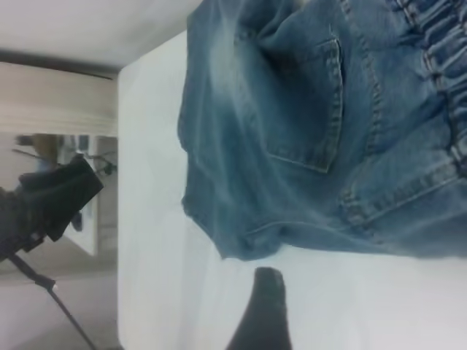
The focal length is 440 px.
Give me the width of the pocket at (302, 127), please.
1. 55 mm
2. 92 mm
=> 1. 55 mm
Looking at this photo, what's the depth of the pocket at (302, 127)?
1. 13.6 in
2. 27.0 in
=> 1. 13.6 in
